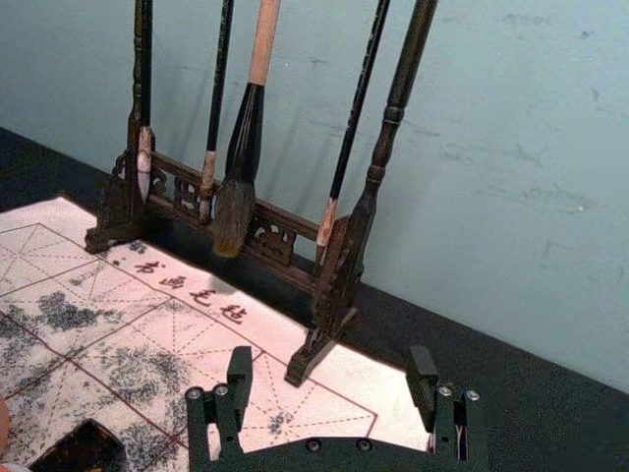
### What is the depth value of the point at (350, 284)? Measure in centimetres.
Depth: 30.8 centimetres.

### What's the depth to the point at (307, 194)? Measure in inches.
Approximately 17.7 inches.

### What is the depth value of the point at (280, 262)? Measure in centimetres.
About 33.2 centimetres from the camera.

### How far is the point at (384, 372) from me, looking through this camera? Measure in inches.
12.7 inches.

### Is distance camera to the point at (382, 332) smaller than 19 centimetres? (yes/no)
No.

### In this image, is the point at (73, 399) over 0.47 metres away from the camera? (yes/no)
No.

